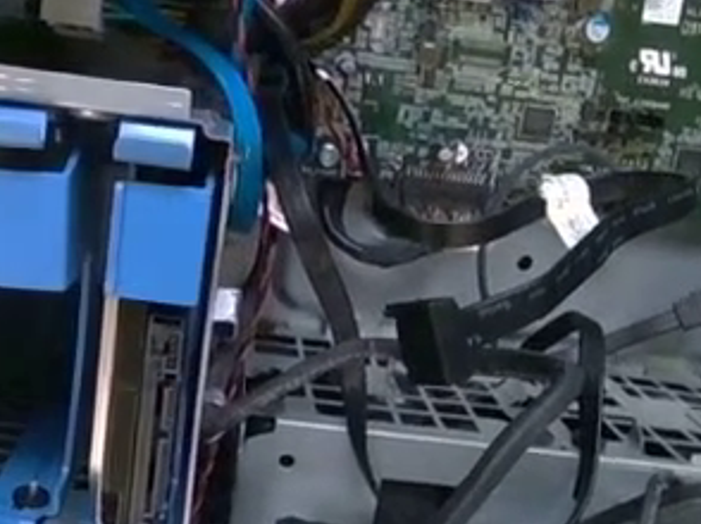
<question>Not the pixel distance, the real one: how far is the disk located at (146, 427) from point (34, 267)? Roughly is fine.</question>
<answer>0.05m.</answer>
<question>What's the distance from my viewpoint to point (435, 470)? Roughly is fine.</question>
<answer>0.28m.</answer>
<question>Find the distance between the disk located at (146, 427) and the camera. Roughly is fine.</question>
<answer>0.22m.</answer>
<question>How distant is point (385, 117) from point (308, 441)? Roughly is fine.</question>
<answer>0.12m.</answer>
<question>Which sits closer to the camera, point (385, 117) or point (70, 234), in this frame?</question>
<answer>Point (70, 234).</answer>
